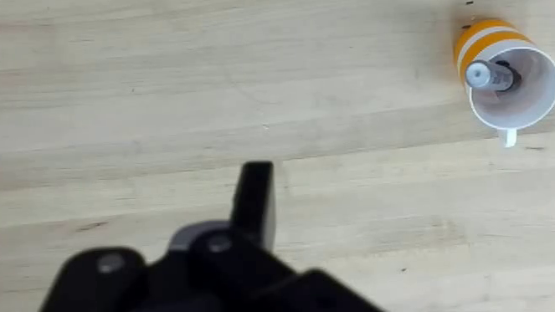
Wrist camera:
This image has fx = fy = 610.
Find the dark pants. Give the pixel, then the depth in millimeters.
not in frame
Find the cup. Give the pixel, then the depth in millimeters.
(x=527, y=108), 498 millimeters
